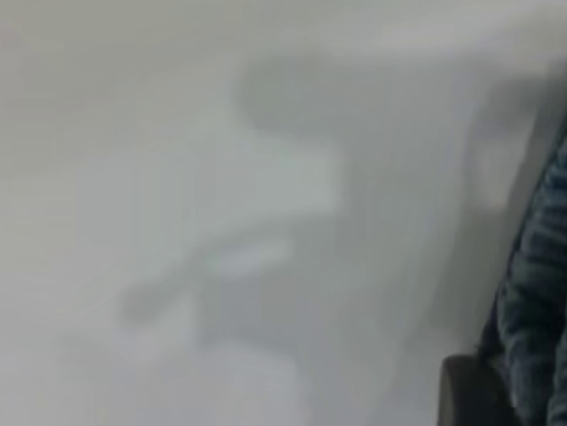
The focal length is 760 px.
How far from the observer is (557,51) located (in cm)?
26.0

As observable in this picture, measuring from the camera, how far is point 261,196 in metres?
0.259

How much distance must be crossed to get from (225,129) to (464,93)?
83mm

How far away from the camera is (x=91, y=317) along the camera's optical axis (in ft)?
0.858

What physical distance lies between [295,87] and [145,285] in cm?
8.5

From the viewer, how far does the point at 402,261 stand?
0.258 meters

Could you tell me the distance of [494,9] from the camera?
259mm

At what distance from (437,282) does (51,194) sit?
135mm

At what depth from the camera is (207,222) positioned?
259 millimetres

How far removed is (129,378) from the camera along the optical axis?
258 millimetres

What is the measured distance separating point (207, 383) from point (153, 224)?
57mm

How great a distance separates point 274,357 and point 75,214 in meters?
0.084

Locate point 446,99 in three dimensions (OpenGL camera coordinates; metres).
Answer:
(0.056, 0.039, -0.260)

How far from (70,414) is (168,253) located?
2.47 inches

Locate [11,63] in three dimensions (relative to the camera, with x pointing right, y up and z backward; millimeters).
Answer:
(-94, 51, -269)

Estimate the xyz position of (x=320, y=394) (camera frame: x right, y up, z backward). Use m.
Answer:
(0.013, -0.061, -0.254)

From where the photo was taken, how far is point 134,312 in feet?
0.856

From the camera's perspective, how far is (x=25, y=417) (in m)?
0.260
